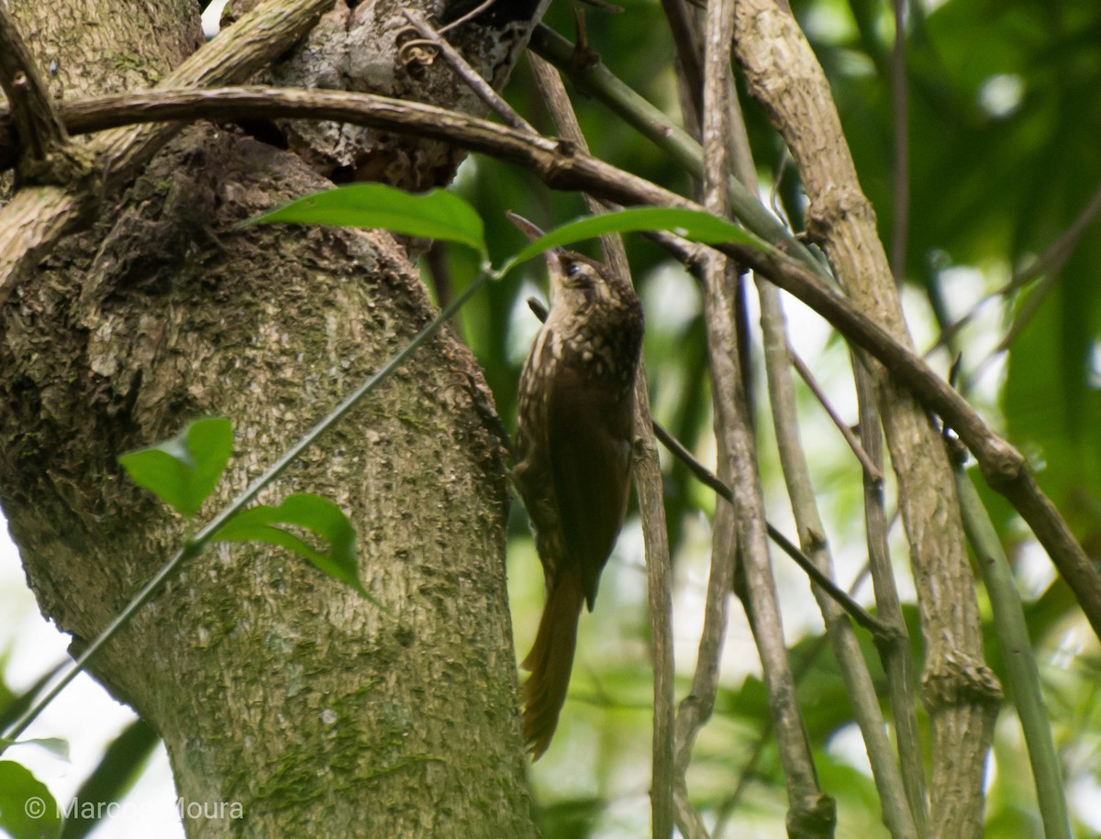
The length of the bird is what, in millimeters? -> Approx. 180 millimeters
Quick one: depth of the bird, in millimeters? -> Approx. 634 millimeters
